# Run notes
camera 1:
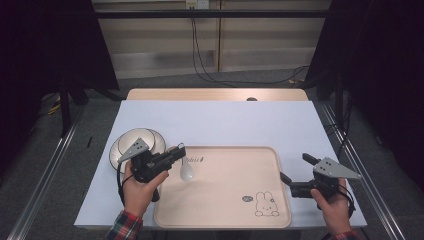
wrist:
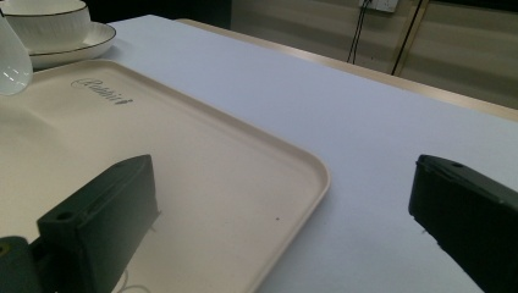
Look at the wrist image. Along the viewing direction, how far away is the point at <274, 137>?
Around 10.1 in.
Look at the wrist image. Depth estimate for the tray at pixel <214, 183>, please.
Around 8.5 in.
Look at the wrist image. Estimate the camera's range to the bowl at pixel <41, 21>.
Around 13.2 in.
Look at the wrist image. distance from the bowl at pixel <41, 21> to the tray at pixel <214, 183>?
Around 12.8 in.
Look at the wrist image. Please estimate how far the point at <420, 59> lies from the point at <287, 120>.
Around 50.0 in.
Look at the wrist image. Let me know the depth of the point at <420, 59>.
Around 49.7 in.
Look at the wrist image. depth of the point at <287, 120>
Around 11.9 in.
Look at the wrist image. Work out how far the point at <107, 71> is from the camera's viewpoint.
Around 14.6 in.
